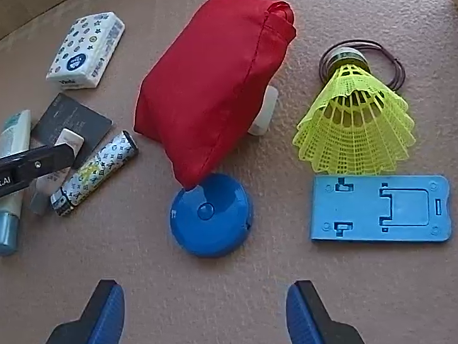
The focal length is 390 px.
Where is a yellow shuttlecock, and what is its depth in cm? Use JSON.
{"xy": [357, 129], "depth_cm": 19.0}
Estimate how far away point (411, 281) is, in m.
0.178
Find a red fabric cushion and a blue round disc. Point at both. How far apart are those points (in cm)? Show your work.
Red fabric cushion: at (200, 97), depth ≈ 21.4 cm
Blue round disc: at (210, 217), depth ≈ 22.9 cm
Difference across the image ≈ 6.8 cm
Depth difference = 22.9 - 21.4 = 1.5 cm
Straight-line distance = sqrt(difference across the image^2 + depth difference^2) = sqrt(6.8^2 + 1.5^2) = 7.0 cm
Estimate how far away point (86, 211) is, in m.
0.292
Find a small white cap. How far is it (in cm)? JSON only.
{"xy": [263, 125], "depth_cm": 24.2}
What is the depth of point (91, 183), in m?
0.287
